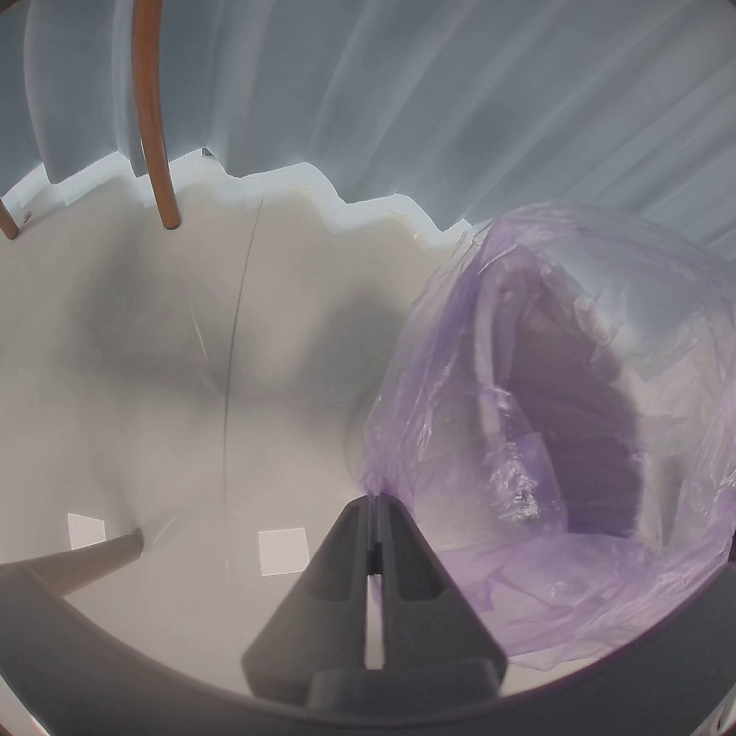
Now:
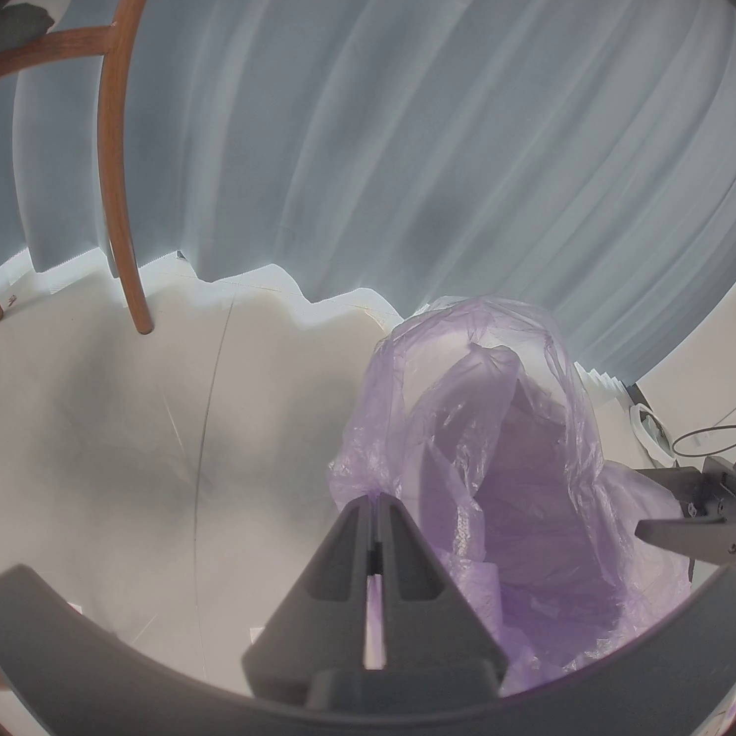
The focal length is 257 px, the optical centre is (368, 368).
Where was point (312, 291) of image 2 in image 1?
[349, 191]
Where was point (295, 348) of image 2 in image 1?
[327, 249]
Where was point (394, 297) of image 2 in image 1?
[433, 208]
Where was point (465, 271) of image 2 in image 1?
[511, 190]
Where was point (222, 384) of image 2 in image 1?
[253, 281]
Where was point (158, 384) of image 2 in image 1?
[185, 281]
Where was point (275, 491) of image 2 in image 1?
[305, 389]
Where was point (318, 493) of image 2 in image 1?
[347, 394]
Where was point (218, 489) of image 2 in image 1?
[248, 385]
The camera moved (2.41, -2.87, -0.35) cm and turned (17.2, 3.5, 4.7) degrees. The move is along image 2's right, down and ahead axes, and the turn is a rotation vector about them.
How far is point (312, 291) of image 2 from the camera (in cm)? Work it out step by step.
In image 1: (349, 191)
Lens distortion: too large to triangulate
Depth by eye ≈ 45.6 cm
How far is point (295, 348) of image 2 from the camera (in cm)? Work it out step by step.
In image 1: (327, 249)
Lens distortion: too large to triangulate
Depth by eye ≈ 43.8 cm
